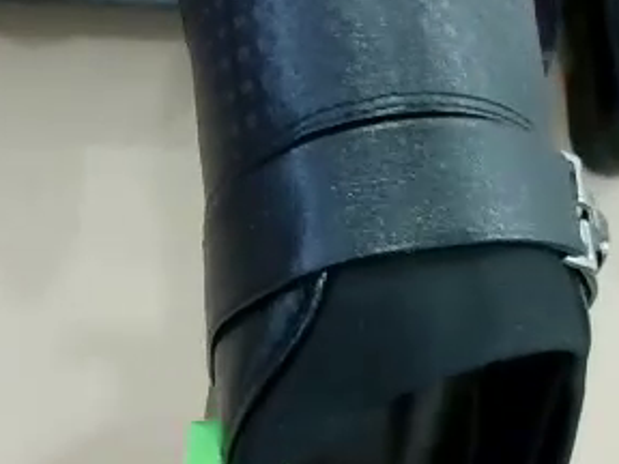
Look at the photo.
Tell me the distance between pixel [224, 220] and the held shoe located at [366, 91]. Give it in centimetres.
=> 3.0
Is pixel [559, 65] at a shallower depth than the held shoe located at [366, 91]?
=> no
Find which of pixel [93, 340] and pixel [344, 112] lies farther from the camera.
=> pixel [93, 340]
